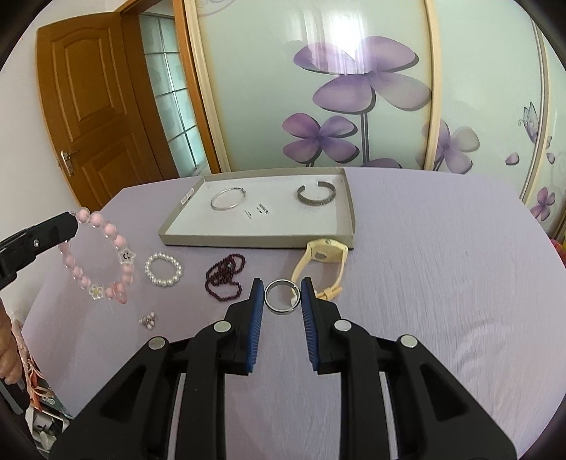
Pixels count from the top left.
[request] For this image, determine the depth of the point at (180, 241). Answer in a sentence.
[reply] The distance between the lens and the point at (180, 241) is 31.2cm.
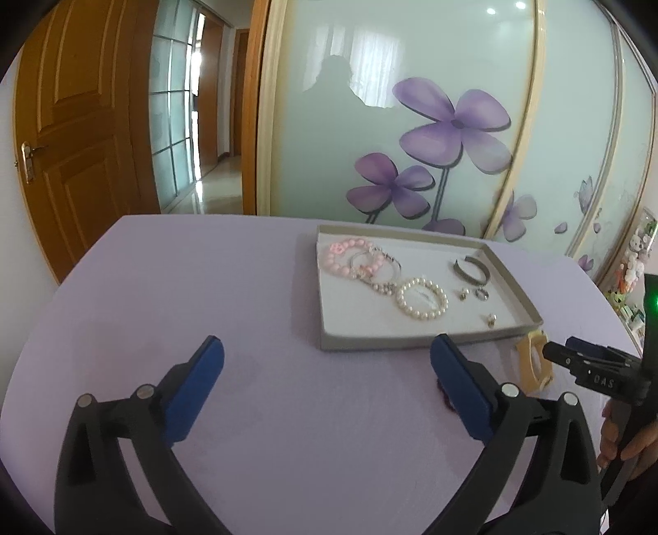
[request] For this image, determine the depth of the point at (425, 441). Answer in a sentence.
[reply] The distance between the lens and the point at (425, 441) is 16.1cm.
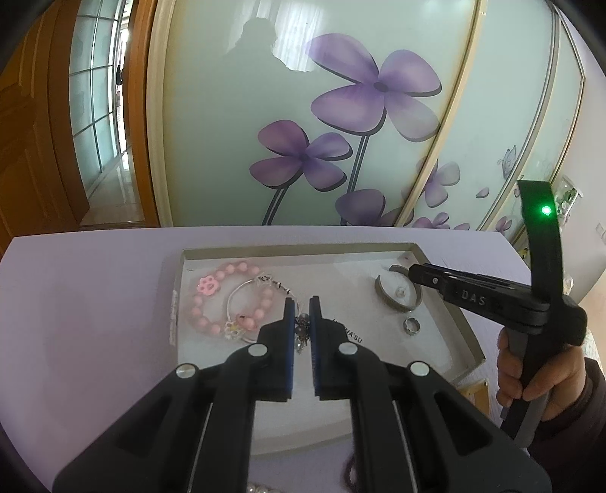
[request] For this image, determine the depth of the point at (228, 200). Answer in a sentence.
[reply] The distance between the lens and the point at (228, 200) is 63.5cm.
